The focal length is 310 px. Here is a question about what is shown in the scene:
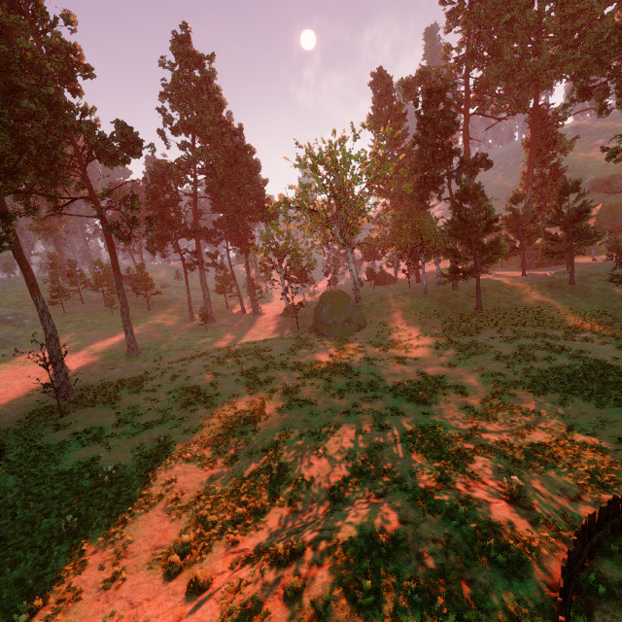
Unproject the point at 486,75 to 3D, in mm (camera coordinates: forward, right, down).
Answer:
(52594, 29666, -39856)

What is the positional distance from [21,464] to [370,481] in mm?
18905

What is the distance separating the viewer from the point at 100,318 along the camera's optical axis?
169ft

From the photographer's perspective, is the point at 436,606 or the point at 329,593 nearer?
the point at 436,606

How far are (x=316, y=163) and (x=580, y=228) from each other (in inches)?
1119

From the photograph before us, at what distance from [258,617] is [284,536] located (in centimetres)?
303

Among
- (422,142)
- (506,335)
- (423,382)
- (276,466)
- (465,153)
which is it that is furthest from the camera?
(465,153)

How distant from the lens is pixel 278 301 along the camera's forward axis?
65.6 metres

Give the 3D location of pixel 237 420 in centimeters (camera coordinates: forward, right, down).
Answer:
(1900, -448, 668)

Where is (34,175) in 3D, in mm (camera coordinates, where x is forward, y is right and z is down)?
(28125, -25005, -12261)

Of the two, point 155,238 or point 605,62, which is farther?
point 155,238

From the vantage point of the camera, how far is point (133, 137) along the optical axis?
31234 millimetres

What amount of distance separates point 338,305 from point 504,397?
22.8 metres

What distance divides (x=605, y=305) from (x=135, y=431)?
136 ft

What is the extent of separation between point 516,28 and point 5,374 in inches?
2882

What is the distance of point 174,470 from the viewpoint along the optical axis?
1508 cm

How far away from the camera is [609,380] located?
1841 cm

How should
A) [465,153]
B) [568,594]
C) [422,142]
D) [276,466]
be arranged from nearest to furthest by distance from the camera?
1. [568,594]
2. [276,466]
3. [422,142]
4. [465,153]

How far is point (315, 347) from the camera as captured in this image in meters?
32.3

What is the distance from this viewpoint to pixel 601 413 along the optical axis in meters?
15.5

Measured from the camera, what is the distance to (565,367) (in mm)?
20734

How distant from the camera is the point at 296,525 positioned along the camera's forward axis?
10.7 m
